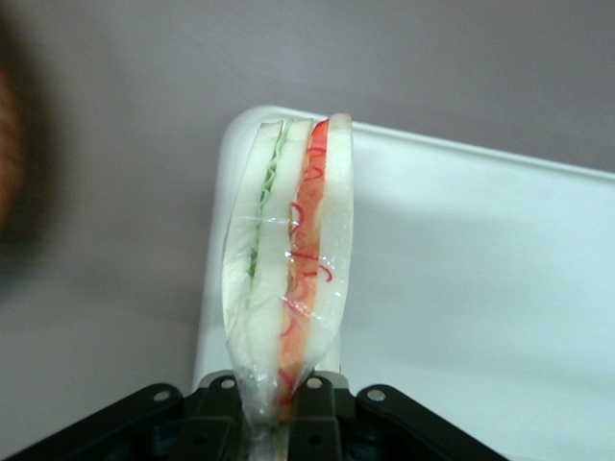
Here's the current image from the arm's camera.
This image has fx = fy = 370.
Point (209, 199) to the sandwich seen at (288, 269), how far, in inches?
6.4 inches
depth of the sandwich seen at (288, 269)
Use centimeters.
13.2 centimeters
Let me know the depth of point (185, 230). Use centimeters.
28.2 centimeters
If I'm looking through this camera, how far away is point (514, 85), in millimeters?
250 millimeters
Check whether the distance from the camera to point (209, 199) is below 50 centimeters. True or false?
True
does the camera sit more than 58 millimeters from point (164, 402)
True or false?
True
